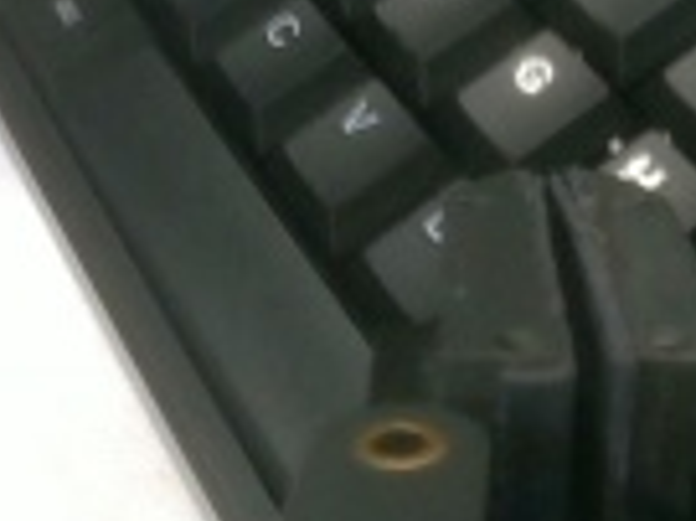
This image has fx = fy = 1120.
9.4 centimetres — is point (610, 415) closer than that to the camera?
Yes
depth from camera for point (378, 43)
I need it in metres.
~0.140 metres
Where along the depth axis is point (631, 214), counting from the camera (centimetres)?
~8.9 centimetres
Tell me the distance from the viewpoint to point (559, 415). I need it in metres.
~0.073 metres
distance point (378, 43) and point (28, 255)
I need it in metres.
~0.061 metres
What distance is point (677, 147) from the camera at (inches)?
~4.9 inches
